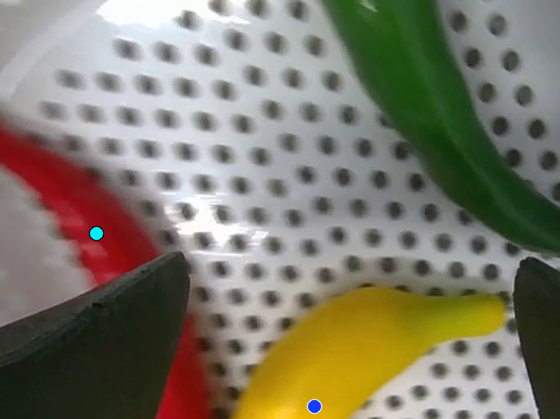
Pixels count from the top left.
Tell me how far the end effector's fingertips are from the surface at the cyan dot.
around 8.2 centimeters
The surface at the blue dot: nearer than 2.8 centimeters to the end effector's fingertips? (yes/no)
no
